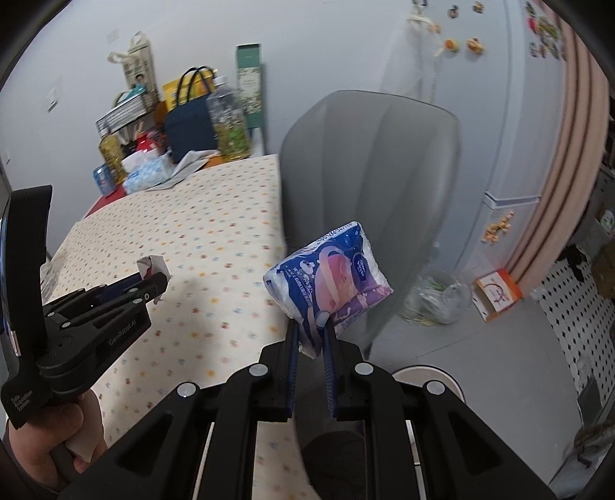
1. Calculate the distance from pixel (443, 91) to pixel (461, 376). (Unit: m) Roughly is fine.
About 1.17 metres.
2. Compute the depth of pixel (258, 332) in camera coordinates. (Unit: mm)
About 227 millimetres.
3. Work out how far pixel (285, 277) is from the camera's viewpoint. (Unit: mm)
About 121 millimetres.
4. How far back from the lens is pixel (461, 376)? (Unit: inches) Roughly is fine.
About 30 inches.
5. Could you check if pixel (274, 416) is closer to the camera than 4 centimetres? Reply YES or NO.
NO.
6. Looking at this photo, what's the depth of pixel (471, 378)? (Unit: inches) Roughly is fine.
About 29 inches.
